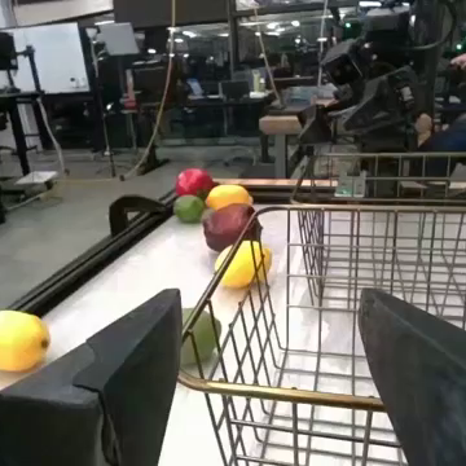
How far am I from the lemon at (11, 334), measured at the fingertips? Reply in plain English.
Answer:
The lemon at (11, 334) lies roughly 315 millimetres from the fingertips.
